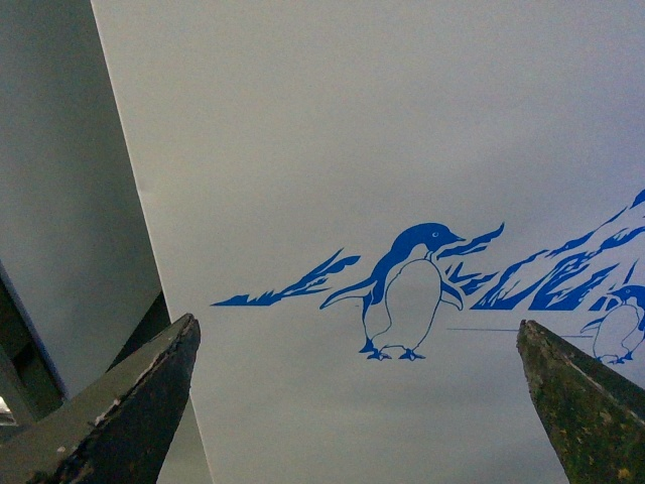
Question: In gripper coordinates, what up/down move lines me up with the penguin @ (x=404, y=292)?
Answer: Down 10.6 cm

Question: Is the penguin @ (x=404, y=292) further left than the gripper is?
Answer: Nope

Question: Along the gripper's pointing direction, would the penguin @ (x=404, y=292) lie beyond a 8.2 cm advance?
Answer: Yep

